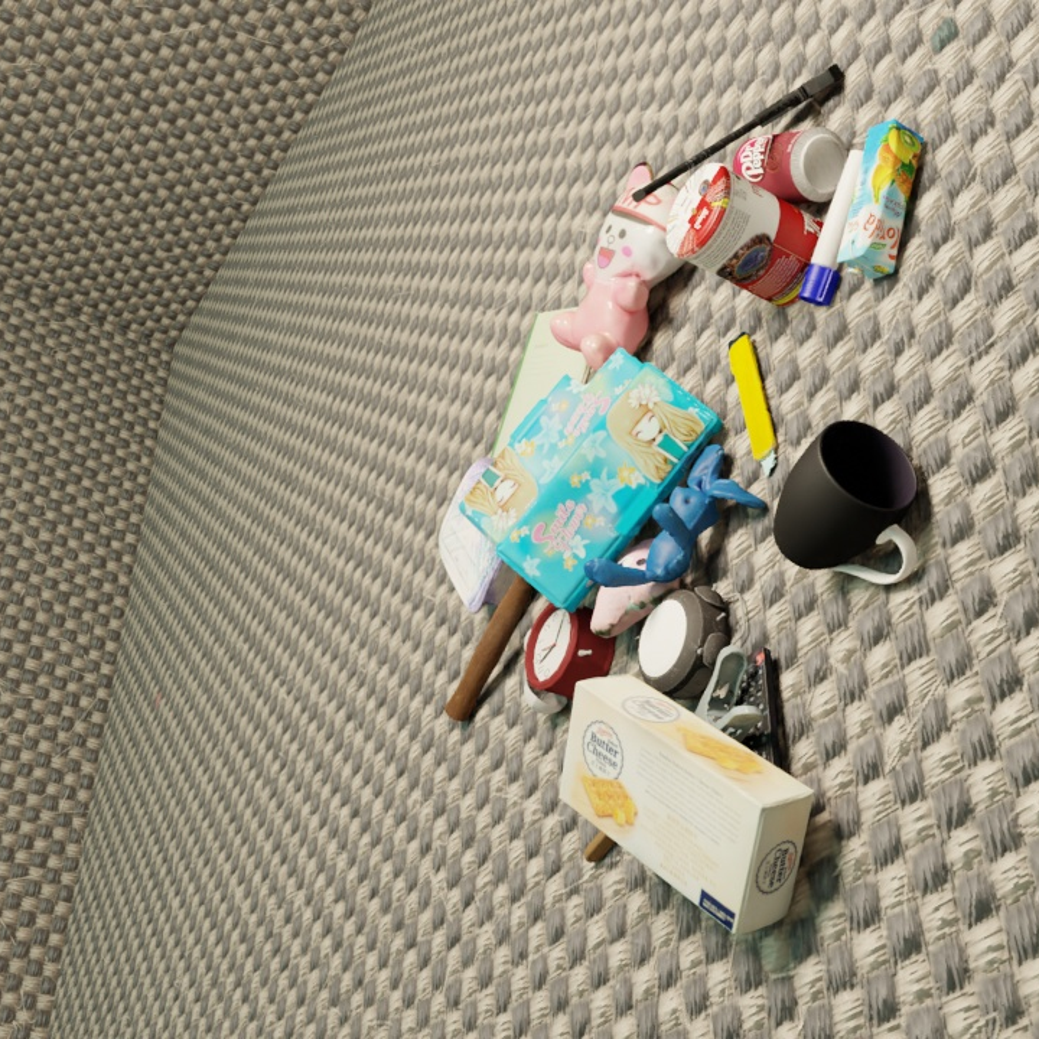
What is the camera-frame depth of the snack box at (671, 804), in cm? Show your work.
Opposite edges: (569, 722), (796, 874)
Physical span across the line of sight: about 20.2 cm
Apparent span = sqrt((796 - 569)^2 + (874 - 722)^2) = 273 px
Focal length: about 1320 px
Depth = focal length * physical span / apparent span = 1320 * 20.2 / 273 = 97.7 cm
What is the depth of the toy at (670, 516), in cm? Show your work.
Opposite edges: (584, 571), (724, 454)
Physical span across the line of sight: about 15.7 cm
Apparent span = sqrt((724 - 584)^2 + (571 - 454)^2) = 182 px
Depth = focal length * physical span / apparent span = 1320 * 15.7 / 182 = 113.9 cm
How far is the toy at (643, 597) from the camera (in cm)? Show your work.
Opposite edges: (657, 541), (591, 631)
Physical span across the line of sight: about 10.1 cm
Apparent span = sqrt((657 - 591)^2 + (631 - 541)^2) = 112 px
Depth = focal length * physical span / apparent span = 1320 * 10.1 / 112 = 119.0 cm
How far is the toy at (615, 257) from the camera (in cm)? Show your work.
Opposite edges: (677, 188), (586, 363)
Physical span across the line of sight: about 20.5 cm
Apparent span = sqrt((677 - 586)^2 + (363 - 188)^2) = 197 px
Depth = focal length * physical span / apparent span = 1320 * 20.5 / 197 = 137.4 cm
